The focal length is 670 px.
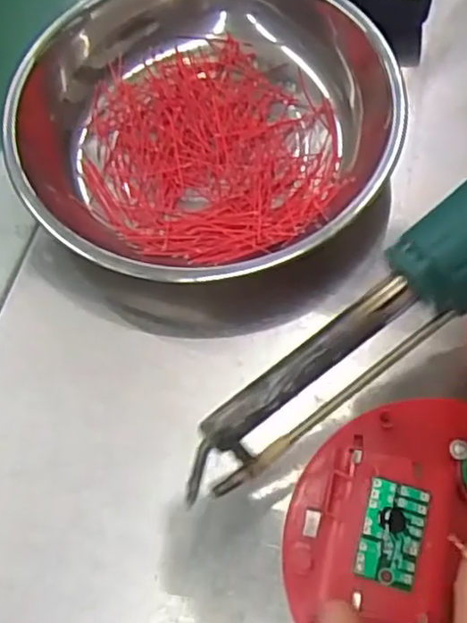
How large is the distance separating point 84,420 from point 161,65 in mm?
206

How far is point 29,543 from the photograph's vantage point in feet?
0.91

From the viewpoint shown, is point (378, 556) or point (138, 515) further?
point (138, 515)

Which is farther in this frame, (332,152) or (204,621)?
(332,152)

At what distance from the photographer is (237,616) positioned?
266 mm

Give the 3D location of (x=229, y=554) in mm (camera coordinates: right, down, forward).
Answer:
(-1, 98, 274)

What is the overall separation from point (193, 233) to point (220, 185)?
0.100ft

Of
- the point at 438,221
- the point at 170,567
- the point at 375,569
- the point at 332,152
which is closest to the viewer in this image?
the point at 438,221

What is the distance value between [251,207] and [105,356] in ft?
0.33

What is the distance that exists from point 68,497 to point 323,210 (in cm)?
17.7

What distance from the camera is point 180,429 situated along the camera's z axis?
0.965 ft

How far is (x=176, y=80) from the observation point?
0.37 metres

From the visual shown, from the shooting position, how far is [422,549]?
250 mm

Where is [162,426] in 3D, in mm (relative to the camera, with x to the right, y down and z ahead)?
(-31, 50, 295)

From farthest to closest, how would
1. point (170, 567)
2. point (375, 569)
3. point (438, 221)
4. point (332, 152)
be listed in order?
point (332, 152) → point (170, 567) → point (375, 569) → point (438, 221)

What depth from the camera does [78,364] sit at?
0.31 m

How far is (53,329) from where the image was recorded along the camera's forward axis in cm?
31.8

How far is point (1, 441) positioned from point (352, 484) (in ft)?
0.50

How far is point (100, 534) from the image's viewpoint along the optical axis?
278 millimetres

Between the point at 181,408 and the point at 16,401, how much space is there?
7.6 cm

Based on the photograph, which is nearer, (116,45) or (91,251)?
(91,251)

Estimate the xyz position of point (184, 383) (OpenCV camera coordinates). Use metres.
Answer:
(-0.022, 0.032, 0.301)

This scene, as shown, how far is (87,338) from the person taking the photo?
1.039 ft
